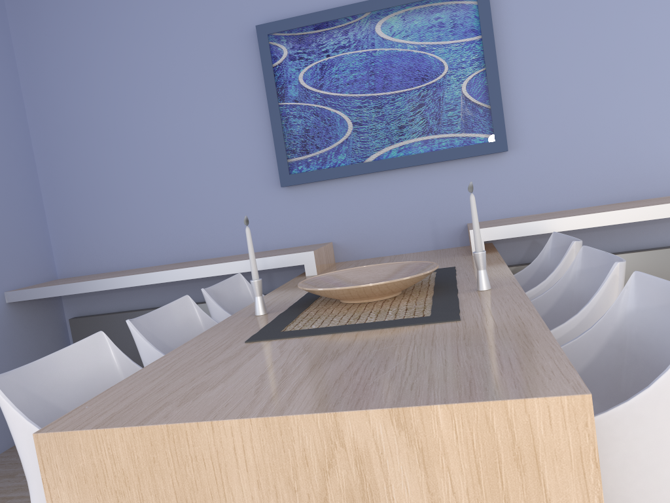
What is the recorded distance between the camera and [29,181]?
359 cm

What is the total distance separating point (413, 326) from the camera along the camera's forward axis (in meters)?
1.51

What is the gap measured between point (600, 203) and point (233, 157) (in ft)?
6.69

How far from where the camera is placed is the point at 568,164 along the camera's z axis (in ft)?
9.99

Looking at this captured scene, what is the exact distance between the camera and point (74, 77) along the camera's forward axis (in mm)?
3552

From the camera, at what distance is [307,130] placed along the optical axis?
3232 millimetres

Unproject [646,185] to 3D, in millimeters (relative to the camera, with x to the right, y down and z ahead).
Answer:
(1599, -341, 2983)

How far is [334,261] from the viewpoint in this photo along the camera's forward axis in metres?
3.32

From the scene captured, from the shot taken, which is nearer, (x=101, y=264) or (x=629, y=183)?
(x=629, y=183)

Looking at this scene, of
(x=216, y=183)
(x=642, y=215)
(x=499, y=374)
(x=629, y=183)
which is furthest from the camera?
(x=216, y=183)

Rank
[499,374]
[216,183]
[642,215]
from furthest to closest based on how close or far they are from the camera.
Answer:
[216,183] → [642,215] → [499,374]

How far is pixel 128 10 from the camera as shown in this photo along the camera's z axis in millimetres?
3433

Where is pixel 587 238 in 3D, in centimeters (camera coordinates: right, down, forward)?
(134, -7, 307)

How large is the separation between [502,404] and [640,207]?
2.03 meters

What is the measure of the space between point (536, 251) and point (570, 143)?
59cm

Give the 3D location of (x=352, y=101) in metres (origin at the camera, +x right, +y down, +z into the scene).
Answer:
(0.10, -0.82, 3.16)

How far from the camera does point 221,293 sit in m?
2.71

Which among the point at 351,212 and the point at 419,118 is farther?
the point at 351,212

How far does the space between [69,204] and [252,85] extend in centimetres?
141

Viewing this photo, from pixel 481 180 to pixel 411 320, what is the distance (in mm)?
1783

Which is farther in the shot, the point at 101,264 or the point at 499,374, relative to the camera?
the point at 101,264

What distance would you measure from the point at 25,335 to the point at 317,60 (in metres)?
2.32

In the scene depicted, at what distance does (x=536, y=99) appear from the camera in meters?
3.04
